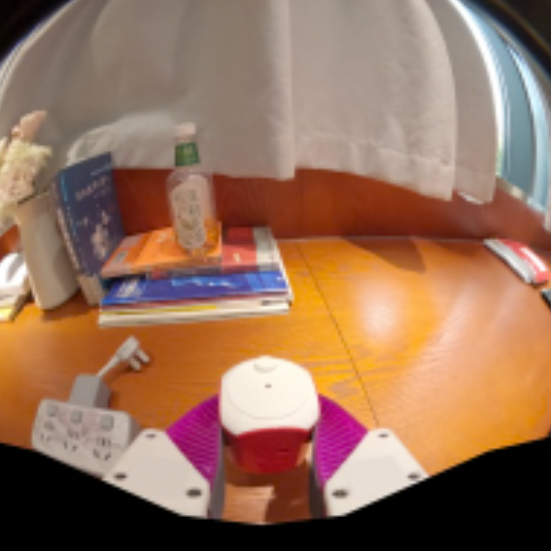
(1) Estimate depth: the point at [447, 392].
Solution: The range from the camera to the point at [447, 392] is 22.9 cm.
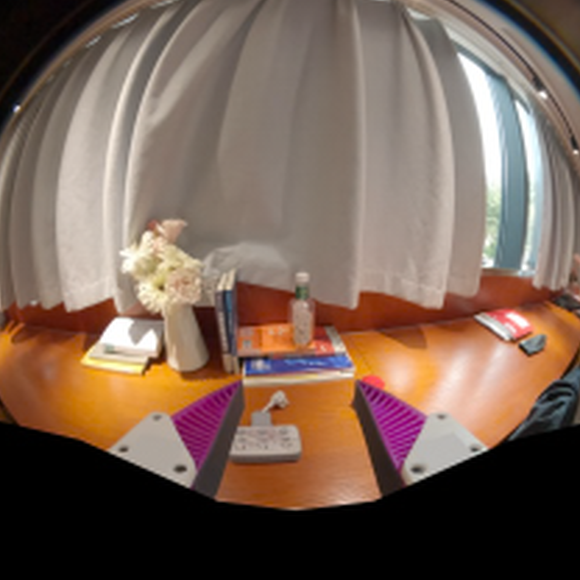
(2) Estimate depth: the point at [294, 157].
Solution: The range from the camera to the point at [294, 157] is 61.5 cm.
